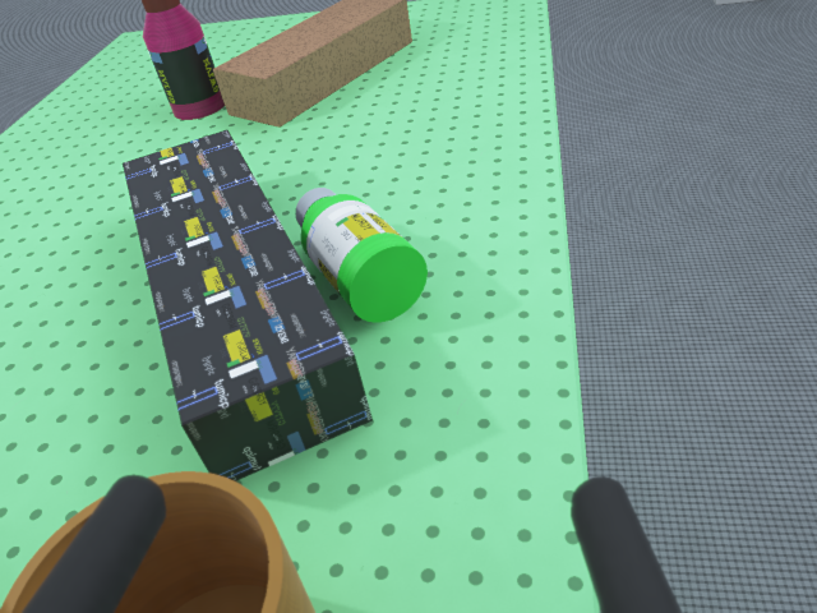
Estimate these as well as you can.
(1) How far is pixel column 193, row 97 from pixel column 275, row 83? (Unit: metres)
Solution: 0.094
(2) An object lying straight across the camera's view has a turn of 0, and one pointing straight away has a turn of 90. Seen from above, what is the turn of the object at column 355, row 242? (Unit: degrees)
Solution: 60
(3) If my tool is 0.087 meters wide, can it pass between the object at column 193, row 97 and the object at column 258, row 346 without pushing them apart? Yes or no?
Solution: yes
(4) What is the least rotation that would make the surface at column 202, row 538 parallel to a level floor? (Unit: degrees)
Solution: 88
